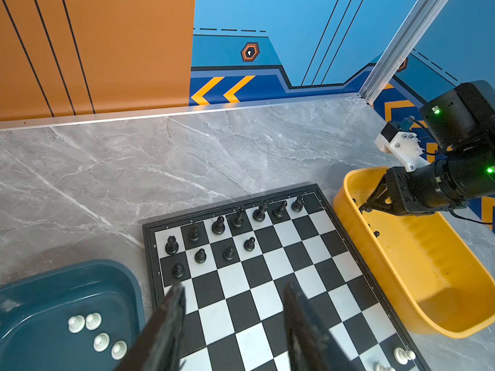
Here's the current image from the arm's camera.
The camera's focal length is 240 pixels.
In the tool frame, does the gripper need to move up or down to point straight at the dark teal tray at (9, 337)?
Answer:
down
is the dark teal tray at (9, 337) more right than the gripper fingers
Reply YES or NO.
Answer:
NO
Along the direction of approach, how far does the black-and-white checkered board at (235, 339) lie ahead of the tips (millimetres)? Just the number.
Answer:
105
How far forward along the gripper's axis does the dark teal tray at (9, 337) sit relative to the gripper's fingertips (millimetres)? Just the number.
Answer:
93
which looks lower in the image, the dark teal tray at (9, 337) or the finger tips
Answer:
the dark teal tray at (9, 337)
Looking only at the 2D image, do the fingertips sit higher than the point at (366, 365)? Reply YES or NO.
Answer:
YES
